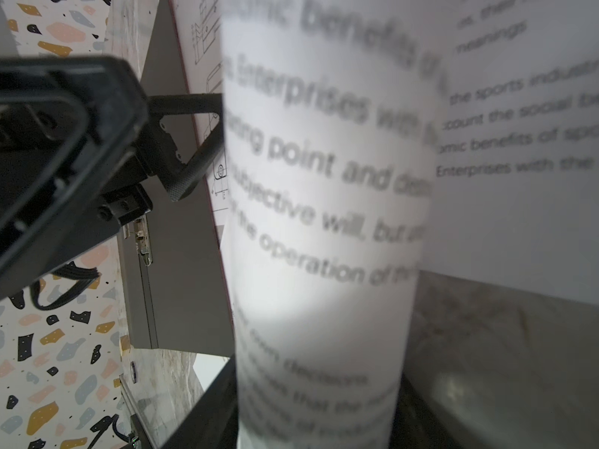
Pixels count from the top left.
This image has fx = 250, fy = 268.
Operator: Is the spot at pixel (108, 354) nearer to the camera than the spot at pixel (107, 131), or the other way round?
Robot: The spot at pixel (107, 131)
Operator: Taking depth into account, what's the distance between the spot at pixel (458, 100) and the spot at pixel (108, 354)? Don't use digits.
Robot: Ninety-two centimetres
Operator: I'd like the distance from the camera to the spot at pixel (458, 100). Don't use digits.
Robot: Seven centimetres
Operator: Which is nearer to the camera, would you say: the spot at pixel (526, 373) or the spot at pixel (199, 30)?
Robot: The spot at pixel (526, 373)
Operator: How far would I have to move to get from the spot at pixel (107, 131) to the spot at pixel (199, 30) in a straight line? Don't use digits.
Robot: Seventeen centimetres
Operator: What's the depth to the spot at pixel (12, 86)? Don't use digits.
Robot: Six centimetres
